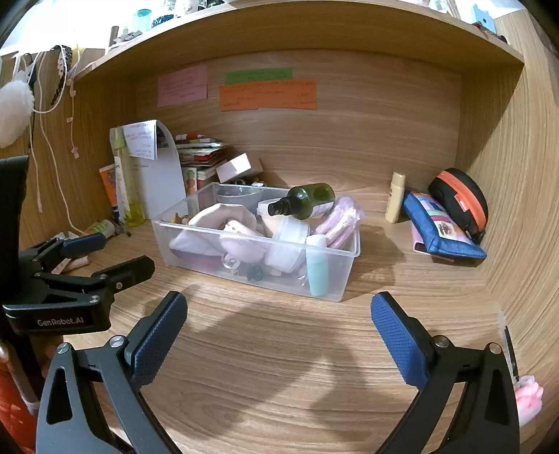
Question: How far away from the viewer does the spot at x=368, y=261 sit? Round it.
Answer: 31 centimeters

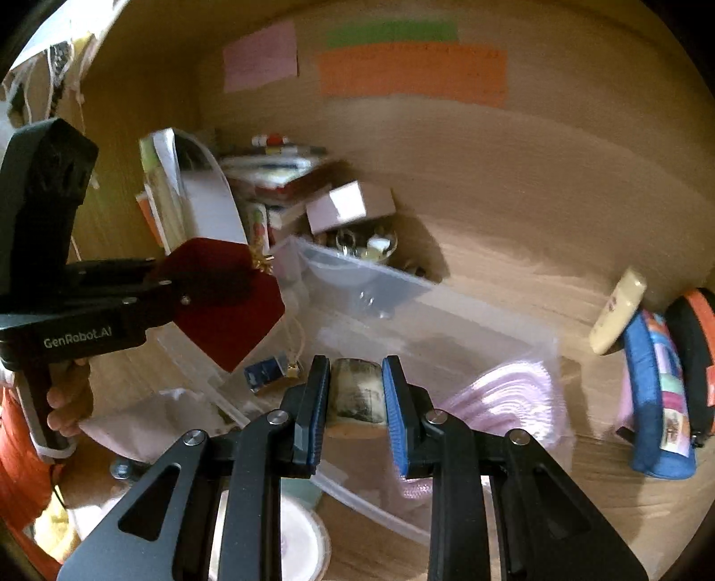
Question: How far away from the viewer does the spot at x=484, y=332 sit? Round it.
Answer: 20 centimeters

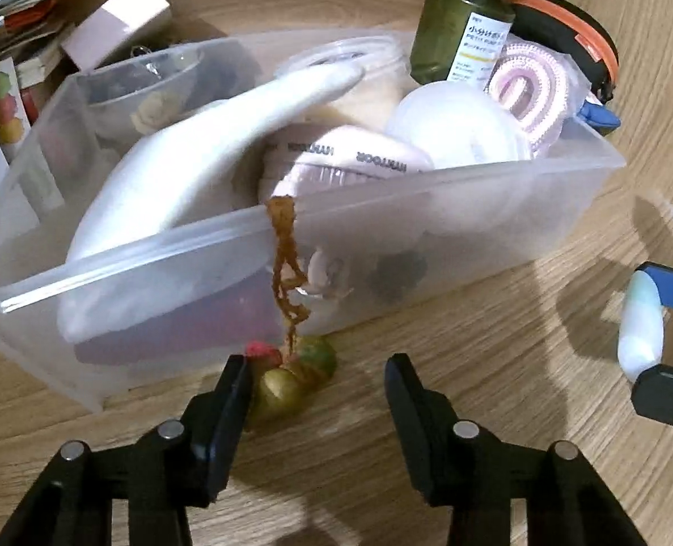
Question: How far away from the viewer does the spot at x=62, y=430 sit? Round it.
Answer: 10 centimeters

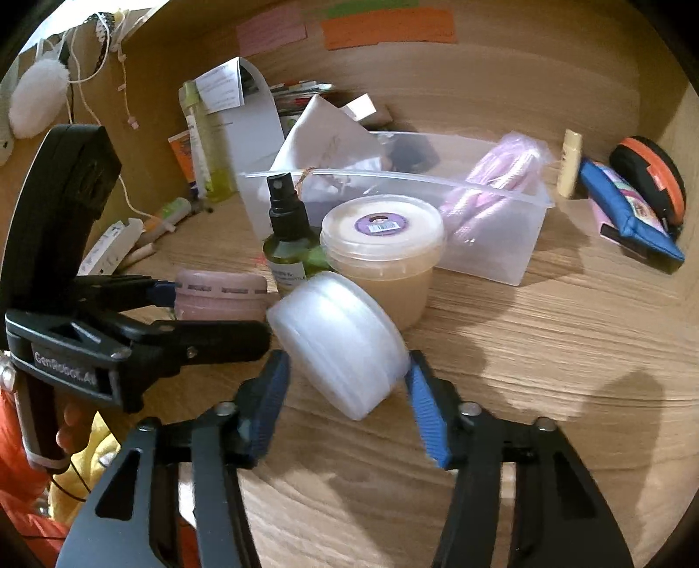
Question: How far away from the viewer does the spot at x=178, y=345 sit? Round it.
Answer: 8 centimeters

